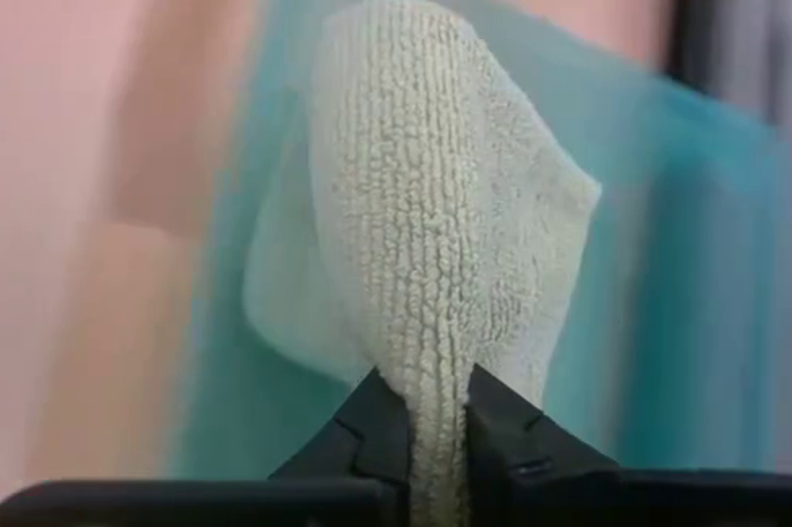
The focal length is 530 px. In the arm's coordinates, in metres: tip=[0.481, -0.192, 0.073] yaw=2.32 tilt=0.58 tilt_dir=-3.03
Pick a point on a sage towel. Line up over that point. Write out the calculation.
Sage towel: at (434, 231)
Where the gripper would land: (308, 354)
Gap right in the image: about -0.005 m (as if seen from straight overhead; perspective puts the point's pixel right of the landing spot)
Gap up in the image: about 0.025 m
Image right, in the arm's axes = (cos(yaw), sin(yaw)) = (cos(2.32), sin(2.32)) = (-0.681, 0.732)
Image up, in the arm's axes = (-sin(yaw), cos(yaw)) = (-0.732, -0.681)
Move = gap right * image right + gap up * image up = -0.005 * (-0.681, 0.732) + 0.025 * (-0.732, -0.681) = (-0.015, -0.021) m
Target = tip + move = (0.481, -0.192) + (-0.015, -0.021) = (0.466, -0.213) m
Distance to move = sqrt((-0.015)^2 + (-0.021)^2) = 0.026 m
Lined up to begin with (within 0.02 m)? 0.026 >= 0.02, so no
